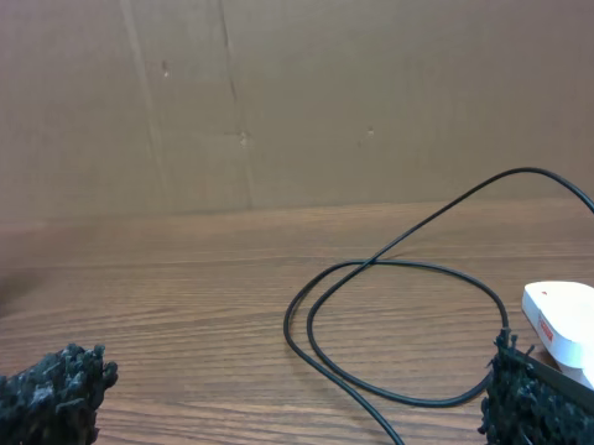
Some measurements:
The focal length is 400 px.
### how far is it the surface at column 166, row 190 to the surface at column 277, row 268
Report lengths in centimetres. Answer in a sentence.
The distance from the surface at column 166, row 190 to the surface at column 277, row 268 is 28.6 centimetres.

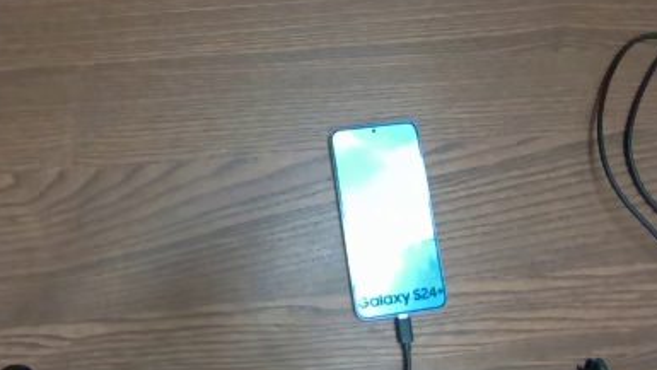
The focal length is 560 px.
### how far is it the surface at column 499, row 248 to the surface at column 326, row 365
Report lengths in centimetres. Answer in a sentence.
The distance from the surface at column 499, row 248 to the surface at column 326, row 365 is 17.5 centimetres.

